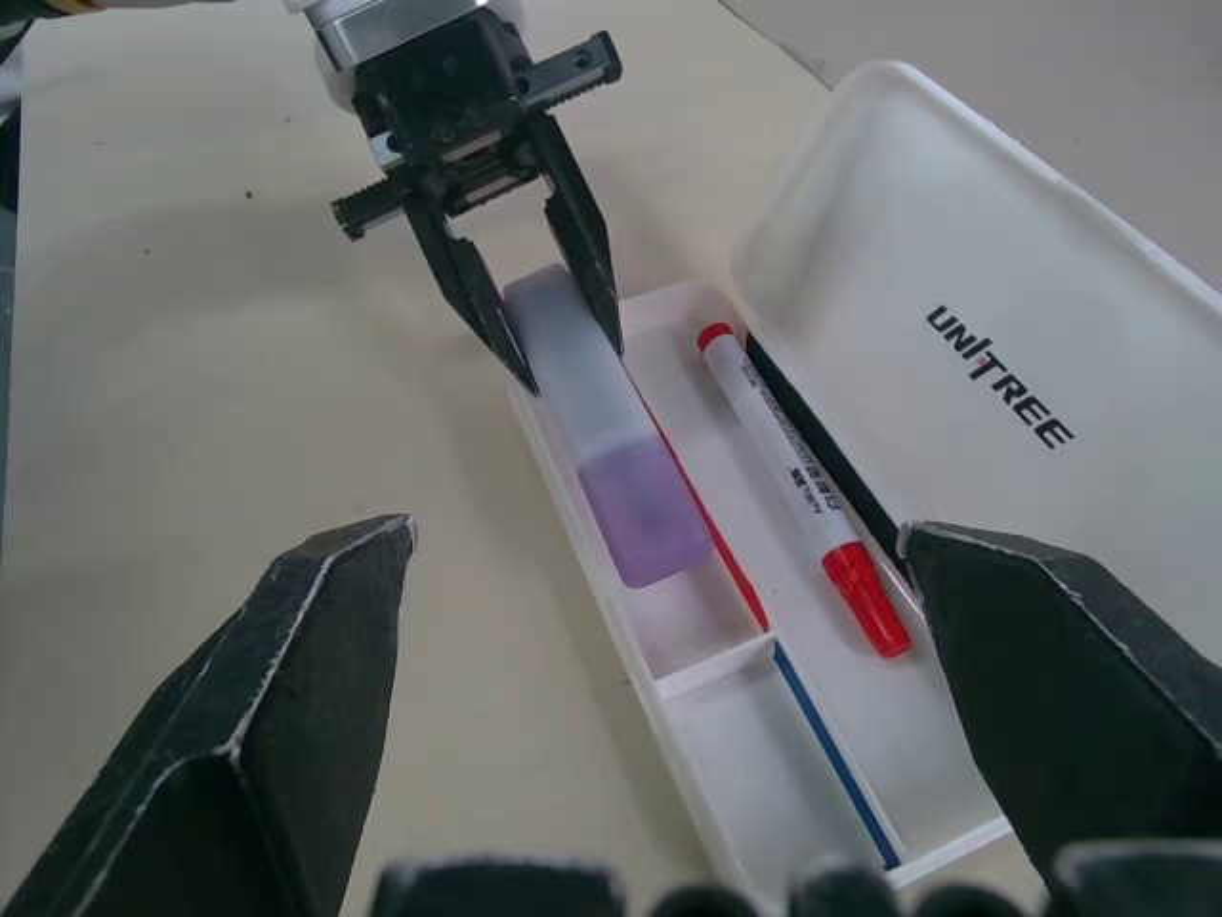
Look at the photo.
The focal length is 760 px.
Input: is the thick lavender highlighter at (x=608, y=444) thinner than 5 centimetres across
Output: yes
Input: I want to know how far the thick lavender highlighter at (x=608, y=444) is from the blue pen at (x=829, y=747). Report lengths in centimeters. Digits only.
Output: 9.7
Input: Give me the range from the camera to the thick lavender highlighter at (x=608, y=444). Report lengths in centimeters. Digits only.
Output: 21.0
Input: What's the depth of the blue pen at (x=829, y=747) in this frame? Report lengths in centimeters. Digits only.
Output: 18.8
